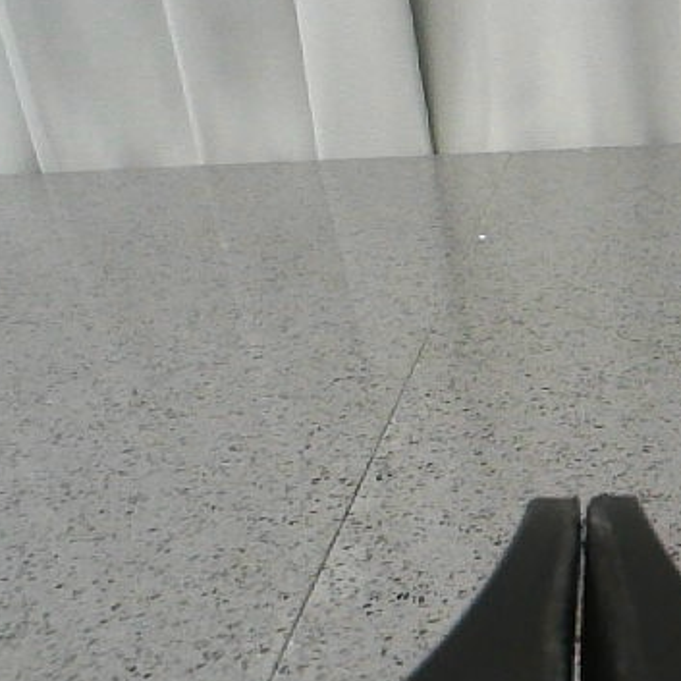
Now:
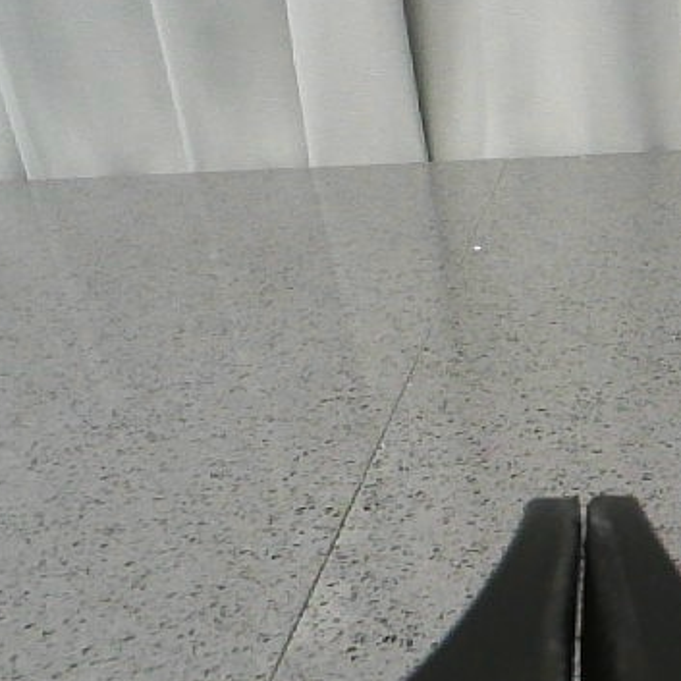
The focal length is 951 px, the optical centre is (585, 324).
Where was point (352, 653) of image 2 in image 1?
[367, 608]
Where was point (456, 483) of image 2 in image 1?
[464, 455]
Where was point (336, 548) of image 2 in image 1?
[350, 515]
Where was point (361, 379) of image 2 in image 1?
[372, 359]
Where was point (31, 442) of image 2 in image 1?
[56, 418]
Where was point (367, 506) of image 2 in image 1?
[379, 476]
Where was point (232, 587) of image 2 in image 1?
[252, 550]
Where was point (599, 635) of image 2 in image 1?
on the gripper
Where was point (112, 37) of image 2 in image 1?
[125, 33]
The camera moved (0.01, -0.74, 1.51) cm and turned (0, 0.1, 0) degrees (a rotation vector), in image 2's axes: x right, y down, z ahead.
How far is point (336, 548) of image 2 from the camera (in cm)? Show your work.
In image 1: (350, 515)
Lens distortion: small
Corrected for the turn = (350, 515) rotated by (0, -0.1, 0) degrees = (348, 515)
Parallax in y = 515 - 548 = -33 px
Pixels from centre = 515 - 324 = 191 px
Depth = (focal length * move down - pixels from centre * move ahead) / parallax = (951 * (-0.74) - 191 * 1.51) / (-33) = (-703.74 - 288.41) / (-33) = -992.15 / (-33) = 30.1 cm
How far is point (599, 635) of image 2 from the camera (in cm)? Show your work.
In image 1: it moves with the camera, so can't triangulate
Depth ≈ 9.2 cm
